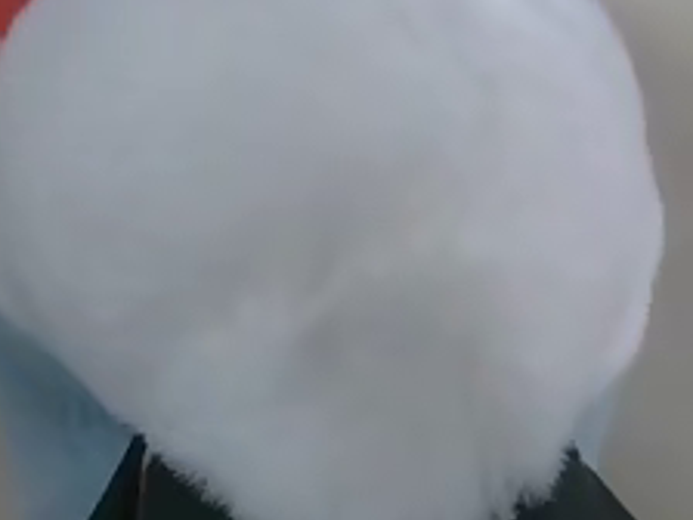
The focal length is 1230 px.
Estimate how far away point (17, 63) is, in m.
0.083
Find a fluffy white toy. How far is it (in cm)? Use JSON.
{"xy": [298, 177], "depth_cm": 7.0}
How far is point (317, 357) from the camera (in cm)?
6.9
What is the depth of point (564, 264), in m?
0.070
